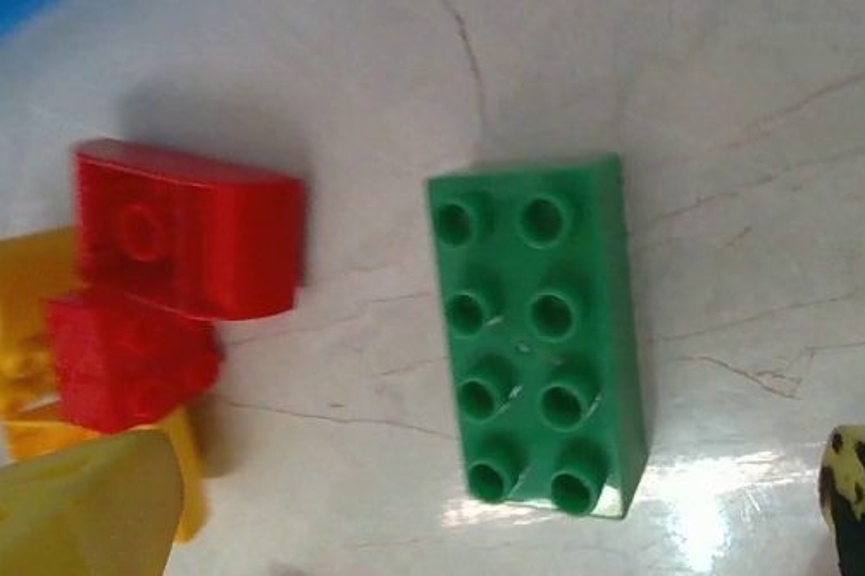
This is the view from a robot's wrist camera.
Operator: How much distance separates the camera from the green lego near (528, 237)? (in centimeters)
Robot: ~11.0 cm
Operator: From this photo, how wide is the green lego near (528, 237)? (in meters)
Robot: ~0.034 m
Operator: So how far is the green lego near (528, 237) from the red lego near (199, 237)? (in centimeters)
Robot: ~7.9 cm
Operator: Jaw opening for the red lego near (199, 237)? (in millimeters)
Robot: ~35 mm
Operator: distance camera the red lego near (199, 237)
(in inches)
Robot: ~5.8 in
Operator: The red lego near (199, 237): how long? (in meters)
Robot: ~0.054 m
